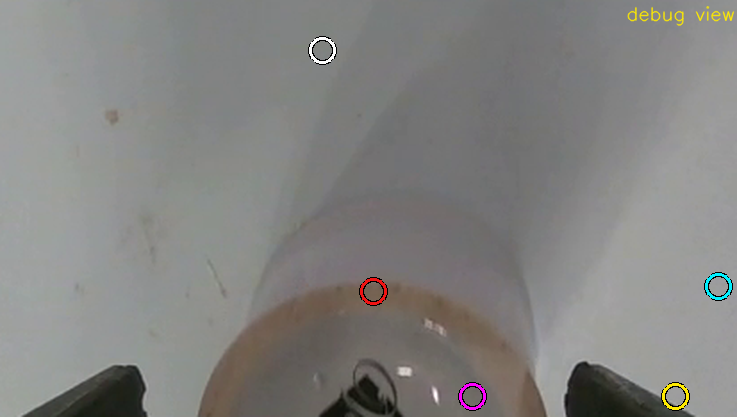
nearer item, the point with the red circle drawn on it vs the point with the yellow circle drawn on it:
the point with the red circle drawn on it
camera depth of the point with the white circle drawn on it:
23 centimetres
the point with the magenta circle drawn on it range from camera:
14 centimetres
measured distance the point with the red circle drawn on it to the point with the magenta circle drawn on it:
3 centimetres
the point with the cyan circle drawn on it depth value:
23 centimetres
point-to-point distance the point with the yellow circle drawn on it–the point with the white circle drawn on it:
15 centimetres
